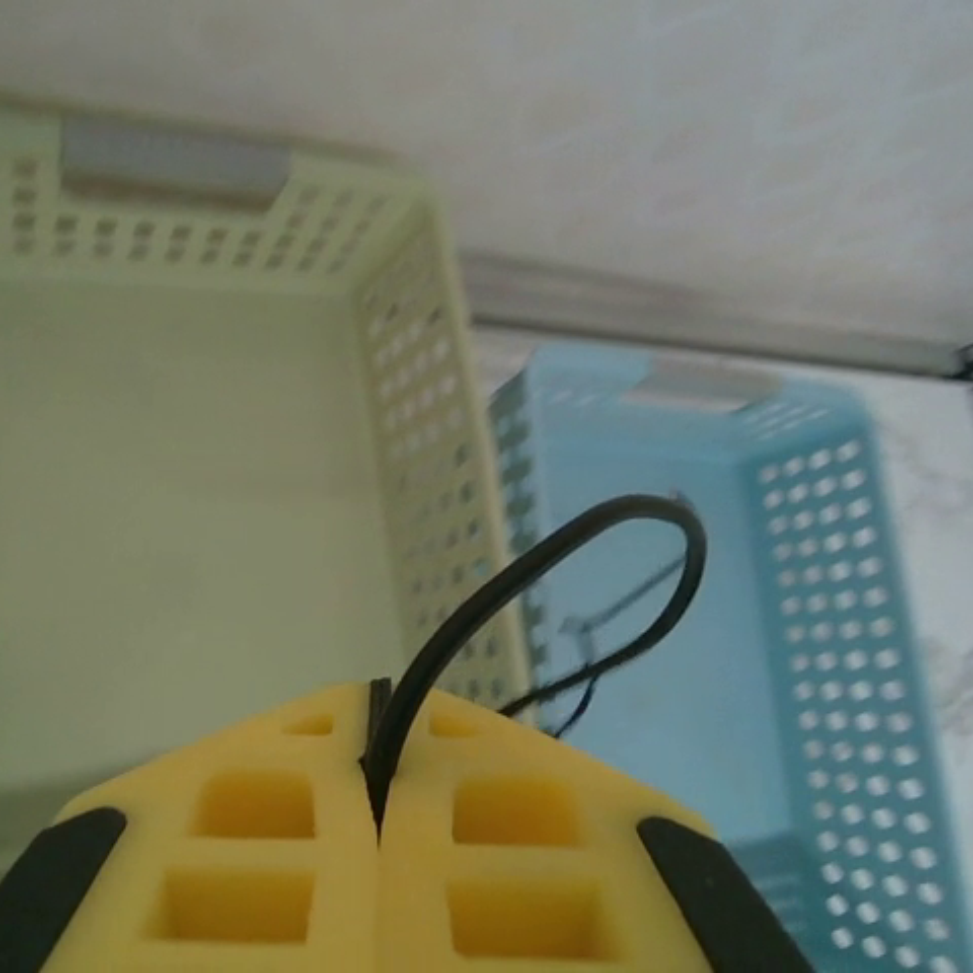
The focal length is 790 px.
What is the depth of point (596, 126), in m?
0.31
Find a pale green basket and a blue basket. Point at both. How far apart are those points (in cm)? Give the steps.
Pale green basket: pixel (167, 471), depth ≈ 32.9 cm
Blue basket: pixel (775, 714), depth ≈ 42.6 cm
Difference across the image ≈ 33.1 cm
Depth difference = 42.6 - 32.9 = 9.7 cm
Distance = sqrt(difference across the image^2 + depth difference^2) = sqrt(33.1^2 + 9.7^2) = 34.5 cm
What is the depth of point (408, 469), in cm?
34.4
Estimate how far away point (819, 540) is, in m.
0.41
